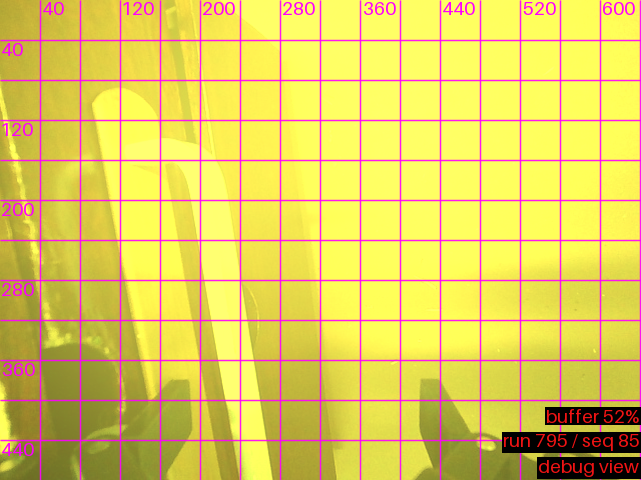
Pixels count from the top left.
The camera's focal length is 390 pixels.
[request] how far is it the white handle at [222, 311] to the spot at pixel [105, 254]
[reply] 4.4 centimeters.
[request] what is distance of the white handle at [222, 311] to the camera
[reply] 13.2 centimeters.
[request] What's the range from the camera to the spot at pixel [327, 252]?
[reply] 28.8 centimeters.
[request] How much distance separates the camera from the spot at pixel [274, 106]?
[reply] 25.4 centimeters.
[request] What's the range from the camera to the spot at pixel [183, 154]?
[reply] 13.1 centimeters.
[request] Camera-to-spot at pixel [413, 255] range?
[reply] 26.9 centimeters.
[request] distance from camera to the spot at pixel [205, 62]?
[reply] 18.1 centimeters.
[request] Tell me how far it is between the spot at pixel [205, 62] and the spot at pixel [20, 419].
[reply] 15.5 centimeters.
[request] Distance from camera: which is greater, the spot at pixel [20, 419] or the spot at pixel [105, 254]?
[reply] The spot at pixel [105, 254].
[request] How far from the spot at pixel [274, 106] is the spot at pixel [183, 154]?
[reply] 13.7 centimeters.
